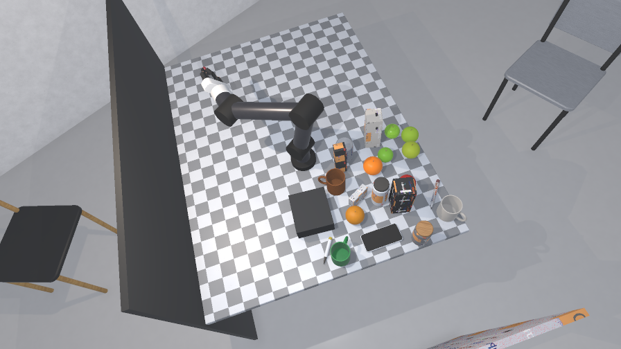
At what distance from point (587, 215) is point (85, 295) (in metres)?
3.216

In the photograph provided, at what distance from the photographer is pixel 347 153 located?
4.908 feet

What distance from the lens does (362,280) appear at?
212.3cm

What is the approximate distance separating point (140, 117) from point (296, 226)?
743 millimetres

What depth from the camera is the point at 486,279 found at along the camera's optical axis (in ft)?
6.736

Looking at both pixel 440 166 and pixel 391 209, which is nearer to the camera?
pixel 391 209

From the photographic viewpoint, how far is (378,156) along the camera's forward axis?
5.013 ft

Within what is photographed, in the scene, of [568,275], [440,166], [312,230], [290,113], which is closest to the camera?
[290,113]

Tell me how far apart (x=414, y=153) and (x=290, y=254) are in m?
0.675

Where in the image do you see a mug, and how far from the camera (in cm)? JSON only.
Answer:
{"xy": [334, 179], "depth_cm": 153.7}

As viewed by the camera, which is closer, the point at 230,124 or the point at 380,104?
the point at 230,124

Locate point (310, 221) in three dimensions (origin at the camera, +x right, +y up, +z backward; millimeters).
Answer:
(-1, -186, -1389)

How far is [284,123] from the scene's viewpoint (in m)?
1.715

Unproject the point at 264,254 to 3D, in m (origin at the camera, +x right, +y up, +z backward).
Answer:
(-0.187, -0.324, -1.416)

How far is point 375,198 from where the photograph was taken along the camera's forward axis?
1405 mm

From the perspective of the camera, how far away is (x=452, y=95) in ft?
8.854

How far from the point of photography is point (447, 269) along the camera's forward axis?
2.103 m

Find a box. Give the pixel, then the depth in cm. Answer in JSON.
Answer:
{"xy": [340, 156], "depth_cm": 143.1}

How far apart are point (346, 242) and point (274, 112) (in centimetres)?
57.4
